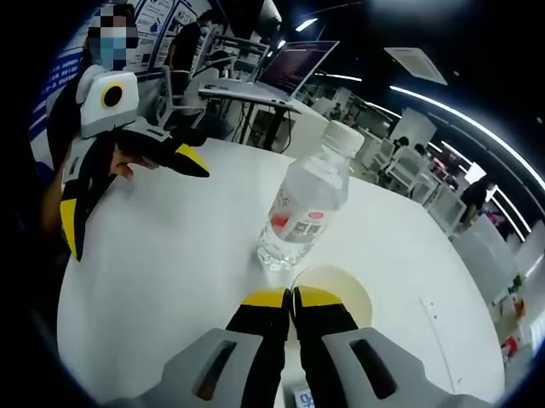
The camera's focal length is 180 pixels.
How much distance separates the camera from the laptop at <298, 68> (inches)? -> Its depth is about 16.2in.
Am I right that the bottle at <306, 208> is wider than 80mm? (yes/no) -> No
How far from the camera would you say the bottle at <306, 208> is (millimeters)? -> Roughly 147mm.
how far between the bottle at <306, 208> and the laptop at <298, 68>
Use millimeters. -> I'd say 482mm.
